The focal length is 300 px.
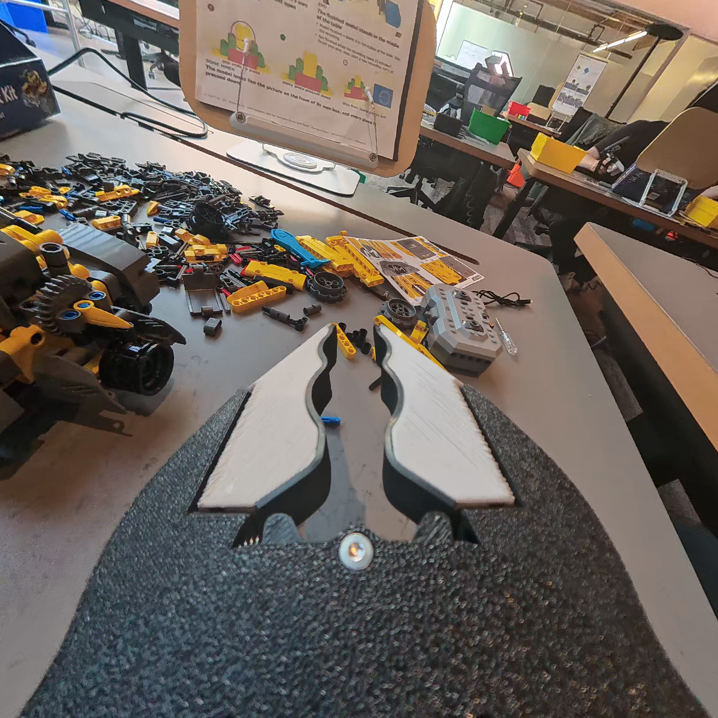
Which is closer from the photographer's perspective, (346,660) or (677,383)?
(346,660)

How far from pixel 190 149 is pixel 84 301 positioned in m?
0.480

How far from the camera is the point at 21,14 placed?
9.645 ft

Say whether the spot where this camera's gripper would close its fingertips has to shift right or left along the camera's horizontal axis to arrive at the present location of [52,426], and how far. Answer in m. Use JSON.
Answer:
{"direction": "left", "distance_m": 0.162}

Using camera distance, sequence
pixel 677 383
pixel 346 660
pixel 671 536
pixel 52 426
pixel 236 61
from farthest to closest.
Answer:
pixel 236 61 > pixel 677 383 > pixel 671 536 > pixel 52 426 > pixel 346 660

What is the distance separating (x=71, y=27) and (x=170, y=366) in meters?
3.736

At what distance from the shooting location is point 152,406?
0.598 ft

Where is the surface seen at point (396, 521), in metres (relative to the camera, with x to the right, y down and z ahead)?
(0.022, 0.094, 0.175)

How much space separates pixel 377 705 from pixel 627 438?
353 millimetres

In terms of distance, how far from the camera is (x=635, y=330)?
33.5cm

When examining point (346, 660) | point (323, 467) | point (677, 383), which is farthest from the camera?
point (677, 383)

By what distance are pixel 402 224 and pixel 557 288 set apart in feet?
0.919

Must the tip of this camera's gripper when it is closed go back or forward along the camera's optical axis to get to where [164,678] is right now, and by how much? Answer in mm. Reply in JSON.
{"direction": "back", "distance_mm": 114}

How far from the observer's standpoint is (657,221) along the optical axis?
51.87 inches

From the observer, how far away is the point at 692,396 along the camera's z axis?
0.250 metres

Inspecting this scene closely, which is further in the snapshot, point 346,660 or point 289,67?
point 289,67

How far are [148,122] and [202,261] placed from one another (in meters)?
0.441

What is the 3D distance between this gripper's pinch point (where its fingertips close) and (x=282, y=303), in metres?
0.153

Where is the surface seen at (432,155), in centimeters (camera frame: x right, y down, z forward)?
(38.0, -104.5, 154.9)

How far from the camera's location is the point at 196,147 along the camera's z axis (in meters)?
0.505

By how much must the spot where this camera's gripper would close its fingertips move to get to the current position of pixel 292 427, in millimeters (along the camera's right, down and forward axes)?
(-18, 33, -72)

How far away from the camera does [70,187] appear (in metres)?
0.316

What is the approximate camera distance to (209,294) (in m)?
0.260

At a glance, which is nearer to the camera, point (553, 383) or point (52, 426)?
point (52, 426)

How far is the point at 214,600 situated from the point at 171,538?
0.018 m

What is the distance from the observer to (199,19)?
0.372m

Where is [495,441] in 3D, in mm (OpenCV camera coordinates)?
(35, 21, 78)
